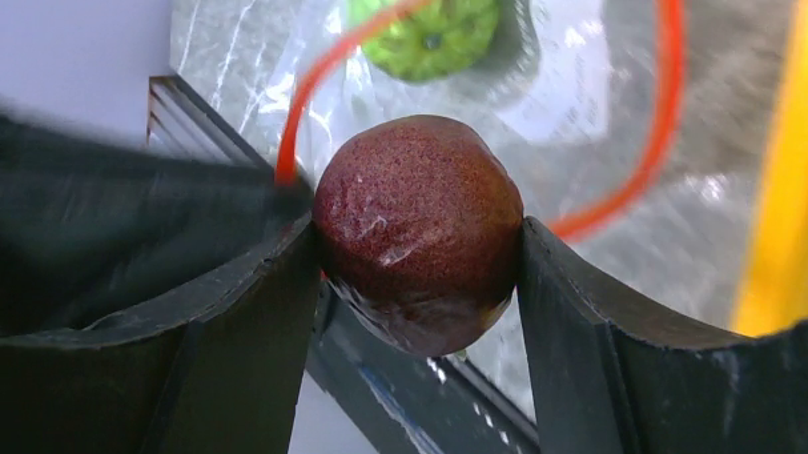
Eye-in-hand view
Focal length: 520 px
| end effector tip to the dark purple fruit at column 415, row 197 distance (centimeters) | 3.0 |
